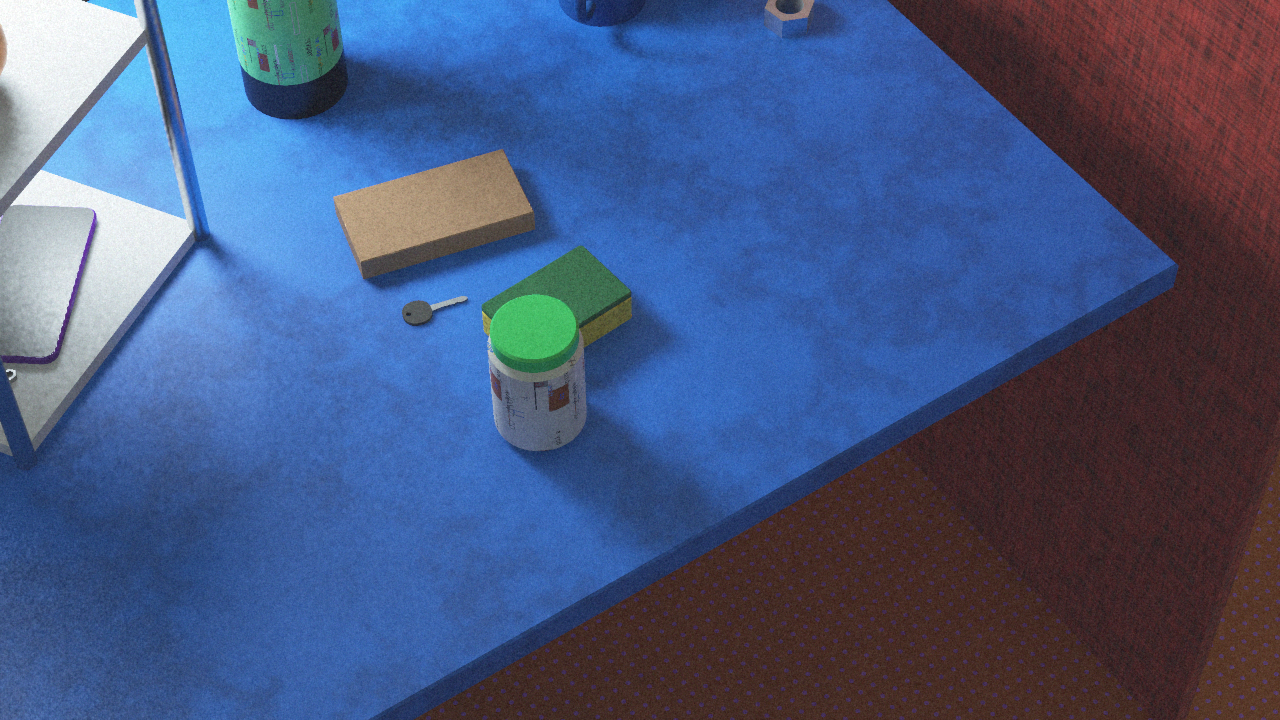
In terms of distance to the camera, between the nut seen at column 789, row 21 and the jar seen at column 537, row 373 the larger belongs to the nut.
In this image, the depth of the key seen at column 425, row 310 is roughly 1.79 meters.
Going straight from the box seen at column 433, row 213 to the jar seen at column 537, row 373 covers 0.25 meters.
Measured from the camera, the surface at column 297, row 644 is 1.61 meters away.
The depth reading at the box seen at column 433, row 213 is 1.83 meters.
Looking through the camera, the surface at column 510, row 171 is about 1.86 meters away.
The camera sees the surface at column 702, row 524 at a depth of 1.67 meters.
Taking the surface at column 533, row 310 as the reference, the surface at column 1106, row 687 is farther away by 0.98 meters.
